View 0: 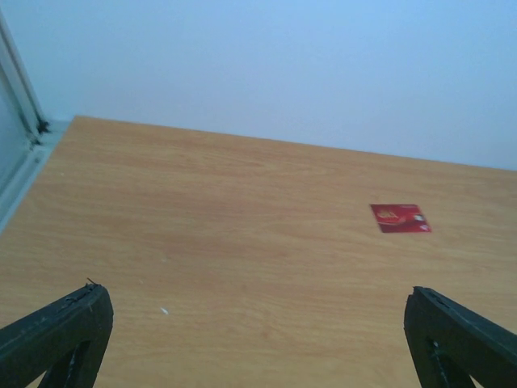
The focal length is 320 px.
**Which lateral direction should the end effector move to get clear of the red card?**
Left.

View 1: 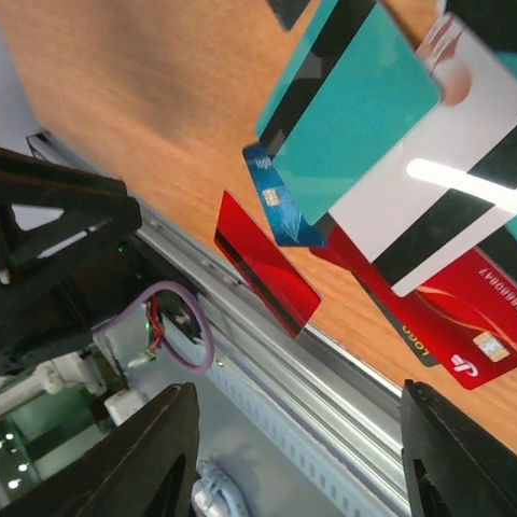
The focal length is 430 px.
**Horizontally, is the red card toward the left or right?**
Right.

